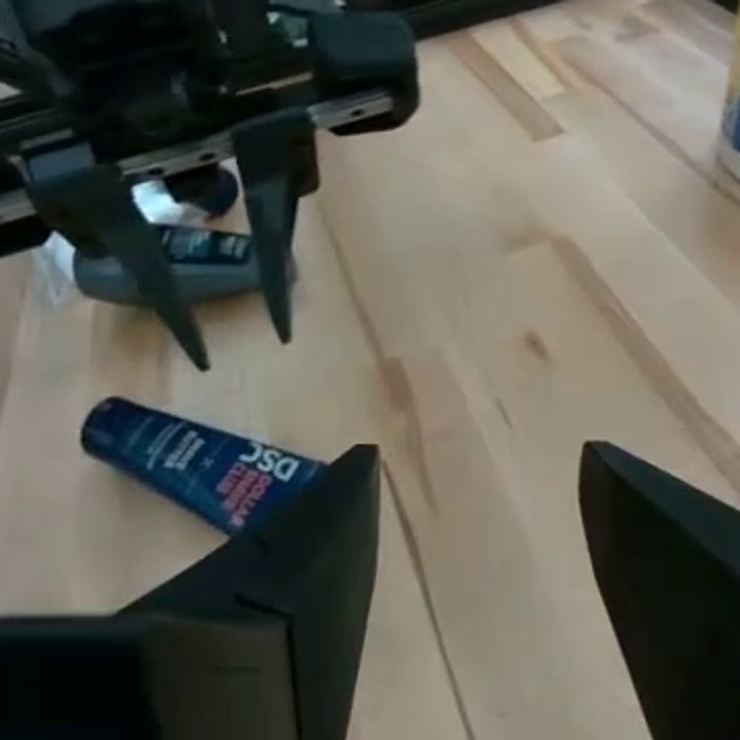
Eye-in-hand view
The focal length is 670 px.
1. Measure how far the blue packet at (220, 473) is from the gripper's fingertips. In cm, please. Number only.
18.6
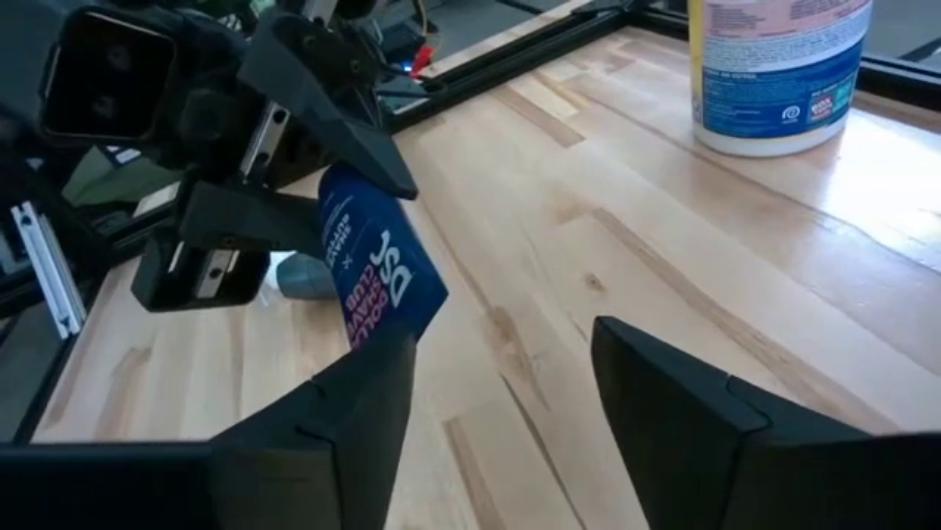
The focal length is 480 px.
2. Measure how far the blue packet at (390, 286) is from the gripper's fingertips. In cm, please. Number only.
3.6
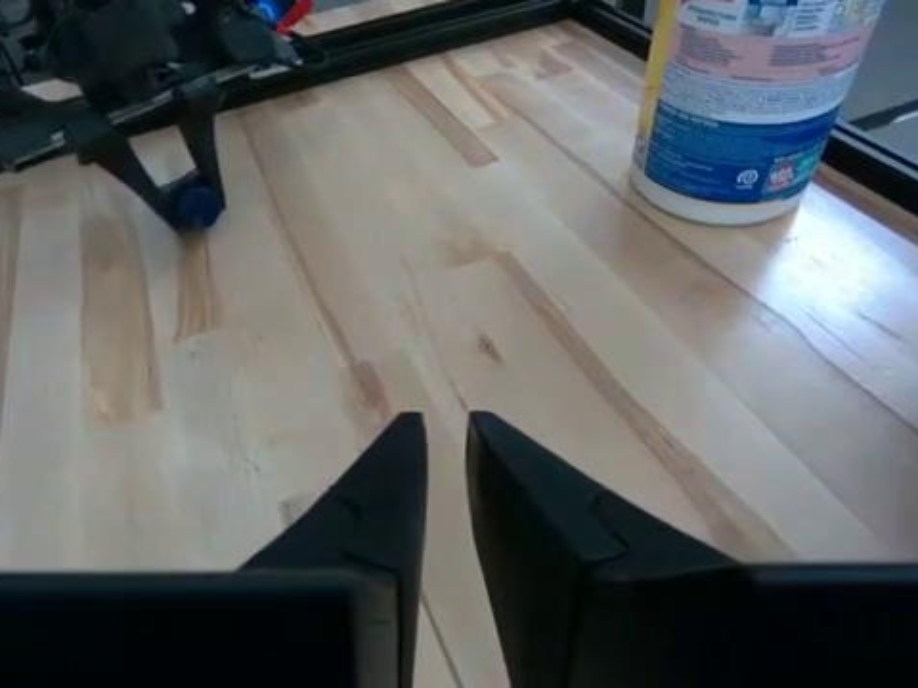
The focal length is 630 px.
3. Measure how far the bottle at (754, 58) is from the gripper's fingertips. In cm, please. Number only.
30.6
